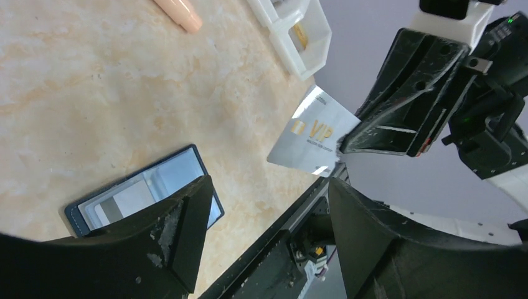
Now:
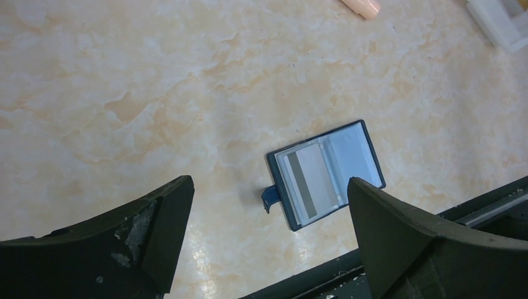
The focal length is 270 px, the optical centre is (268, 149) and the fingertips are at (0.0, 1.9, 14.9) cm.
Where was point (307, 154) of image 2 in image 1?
[131, 197]
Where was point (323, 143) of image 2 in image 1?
[151, 178]
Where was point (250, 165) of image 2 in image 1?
[32, 230]
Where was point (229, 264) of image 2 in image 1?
out of view
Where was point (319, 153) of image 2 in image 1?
[146, 192]
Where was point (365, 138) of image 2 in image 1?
[198, 164]
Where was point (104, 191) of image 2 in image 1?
out of view
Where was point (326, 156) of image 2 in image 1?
[156, 194]
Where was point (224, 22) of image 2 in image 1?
out of view
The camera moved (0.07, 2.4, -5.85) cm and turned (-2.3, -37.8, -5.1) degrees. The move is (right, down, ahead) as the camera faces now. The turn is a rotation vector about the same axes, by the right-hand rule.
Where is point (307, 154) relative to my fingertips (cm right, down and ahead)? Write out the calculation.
Match in image 1: (131, 197)
Lens distortion: small
With the camera's turn undone = (131, 197) rotated by (2.3, 37.8, 5.1) degrees = (317, 178)
Shift in y = 178 − 154 = 24 px
Pixels from centre = 178 − 149 = 29 px
Depth = (focal length × move down − pixels from centre × move ahead) / shift = (270 × 2.4 − 29 × (-5.85)) / 24 = (648 − (-169.65)) / 24 = 817.65 / 24 = 34.1 cm
Right of the camera = (x − centre x) × depth / focal length = (307 − 268) × 34.1 / 270 = 4.9 cm
Down from the camera = (y − centre y) × depth / focal length = (154 − 149) × 34.1 / 270 = 0.6 cm
Offset = (right, down, depth) − fingertips = (4.9, 0.6, 34.1) − (0.0, 1.9, 14.9) = (4.9, -1.3, 19.2) cm
Between the fingers? no
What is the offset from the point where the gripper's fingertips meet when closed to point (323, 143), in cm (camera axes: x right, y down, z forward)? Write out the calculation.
Match in image 1: (151, 178)
Lens distortion: small
With the camera's turn undone = (151, 178) rotated by (2.3, 37.8, 5.1) degrees = (336, 163)
Shift in y = 163 − 143 = 20 px
Pixels from centre = 163 − 149 = 14 px
Depth = (focal length × move down − pixels from centre × move ahead) / shift = (270 × 2.4 − 14 × (-5.85)) / 20 = (648 − (-81.9)) / 20 = 729.9 / 20 = 36.5 cm
Right of the camera = (x − centre x) × depth / focal length = (323 − 268) × 36.5 / 270 = 7.4 cm
Down from the camera = (y − centre y) × depth / focal length = (143 − 149) × 36.5 / 270 = -0.8 cm
Offset = (right, down, depth) − fingertips = (7.4, -0.8, 36.5) − (0.0, 1.9, 14.9) = (7.4, -2.7, 21.6) cm
Between the fingers? no
